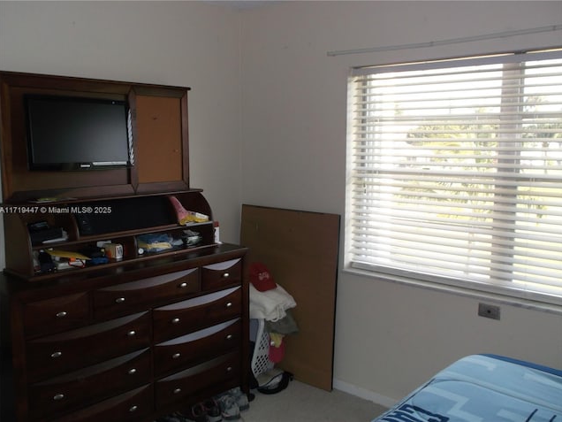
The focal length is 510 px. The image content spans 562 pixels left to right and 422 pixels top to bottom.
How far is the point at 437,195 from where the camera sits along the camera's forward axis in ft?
9.40

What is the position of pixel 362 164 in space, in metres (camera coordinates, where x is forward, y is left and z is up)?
(3.19, -0.51, 0.29)

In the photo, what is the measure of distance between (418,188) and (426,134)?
316mm

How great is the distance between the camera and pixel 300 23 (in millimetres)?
3289

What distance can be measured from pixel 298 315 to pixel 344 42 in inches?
69.9

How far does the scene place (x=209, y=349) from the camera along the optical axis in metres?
2.86

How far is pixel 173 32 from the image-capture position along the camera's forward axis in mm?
3178

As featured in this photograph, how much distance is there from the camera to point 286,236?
343 cm

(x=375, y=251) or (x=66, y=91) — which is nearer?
(x=66, y=91)

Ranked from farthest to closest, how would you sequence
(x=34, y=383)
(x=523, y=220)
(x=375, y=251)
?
(x=375, y=251) → (x=523, y=220) → (x=34, y=383)

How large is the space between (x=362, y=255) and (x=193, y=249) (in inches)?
41.9

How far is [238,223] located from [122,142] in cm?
123

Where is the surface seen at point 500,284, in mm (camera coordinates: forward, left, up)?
(2695, -1164, -389)

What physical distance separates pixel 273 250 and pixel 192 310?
3.04 feet

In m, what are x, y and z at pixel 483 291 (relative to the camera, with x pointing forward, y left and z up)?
(2.74, -1.09, -0.43)

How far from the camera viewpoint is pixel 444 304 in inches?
112

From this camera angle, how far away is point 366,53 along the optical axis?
3.01 metres

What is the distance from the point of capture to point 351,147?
3191mm

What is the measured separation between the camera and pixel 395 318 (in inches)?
120

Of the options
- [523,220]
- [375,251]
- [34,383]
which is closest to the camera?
[34,383]

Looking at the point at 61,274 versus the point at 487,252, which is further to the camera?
the point at 487,252

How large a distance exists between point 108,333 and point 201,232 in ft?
2.82

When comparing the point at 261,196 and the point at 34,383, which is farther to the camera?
the point at 261,196
